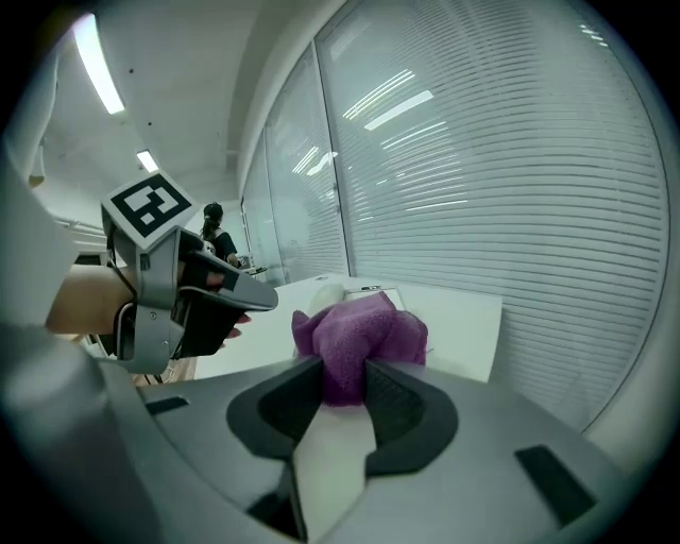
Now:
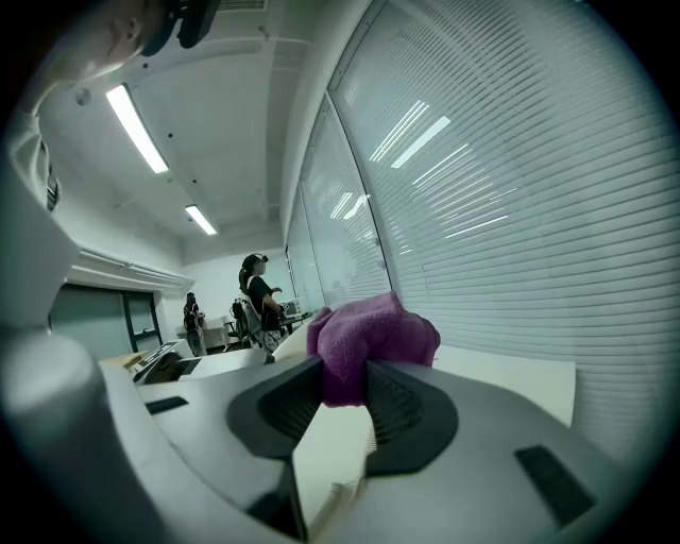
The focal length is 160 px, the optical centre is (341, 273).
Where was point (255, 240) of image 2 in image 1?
[209, 191]
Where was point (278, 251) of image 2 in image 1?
[233, 203]
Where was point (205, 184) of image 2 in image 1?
[161, 127]
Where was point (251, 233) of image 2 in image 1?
[204, 183]
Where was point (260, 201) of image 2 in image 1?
[219, 148]
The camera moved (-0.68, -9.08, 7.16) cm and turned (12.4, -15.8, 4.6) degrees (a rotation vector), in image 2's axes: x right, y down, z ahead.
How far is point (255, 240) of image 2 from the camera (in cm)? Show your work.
In image 1: (209, 191)
Lens distortion: too large to triangulate
Estimated depth ~ 422.5 cm
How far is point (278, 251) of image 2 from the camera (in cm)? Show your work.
In image 1: (233, 203)
Lens distortion: too large to triangulate
Estimated depth ~ 443.8 cm
